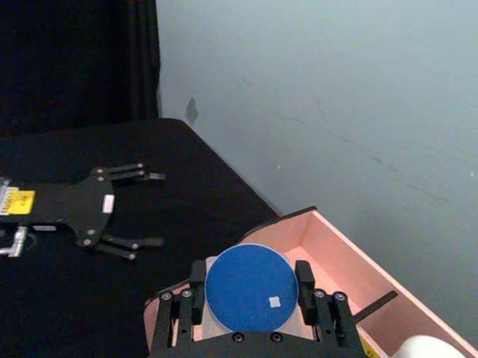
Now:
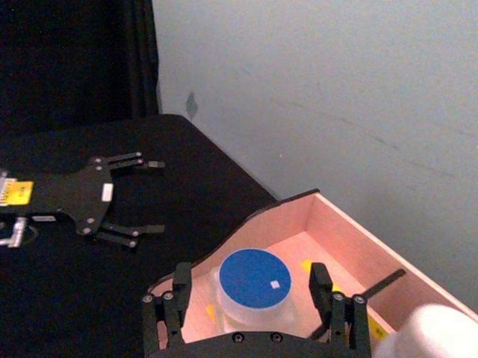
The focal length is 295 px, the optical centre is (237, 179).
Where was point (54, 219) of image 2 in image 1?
[54, 229]
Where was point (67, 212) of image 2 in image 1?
[68, 222]
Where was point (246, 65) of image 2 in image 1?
[248, 76]
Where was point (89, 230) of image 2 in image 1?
[89, 241]
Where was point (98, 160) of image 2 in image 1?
[99, 171]
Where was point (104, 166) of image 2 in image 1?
[105, 177]
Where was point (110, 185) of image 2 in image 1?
[112, 196]
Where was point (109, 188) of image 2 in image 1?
[110, 199]
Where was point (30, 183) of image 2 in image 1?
[32, 193]
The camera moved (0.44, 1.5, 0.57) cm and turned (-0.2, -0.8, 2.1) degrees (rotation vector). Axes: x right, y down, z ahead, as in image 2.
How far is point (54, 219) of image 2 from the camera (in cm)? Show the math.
In image 1: (54, 229)
Lens distortion: small
Without the rotation = (54, 229) rotated by (0.2, 0.8, -2.1) degrees = (62, 234)
Disparity in y = 234 - 219 = 15 px
Pixels from centre = 234 - 179 = 55 px
Depth = (focal length * move down - pixels from centre * move ahead) / disparity = (295 * 1.5 - 55 * 0.57) / 15 = (442.5 - 31.35) / 15 = 411.15 / 15 = 27.4 cm
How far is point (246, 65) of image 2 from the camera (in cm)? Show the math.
In image 1: (248, 76)
Lens distortion: small
Without the rotation = (248, 76) rotated by (0.2, 0.8, -2.1) degrees = (248, 74)
Disparity in y = 74 - 65 = 9 px, too small to triangulate
Estimated depth ≈ 50.0 cm
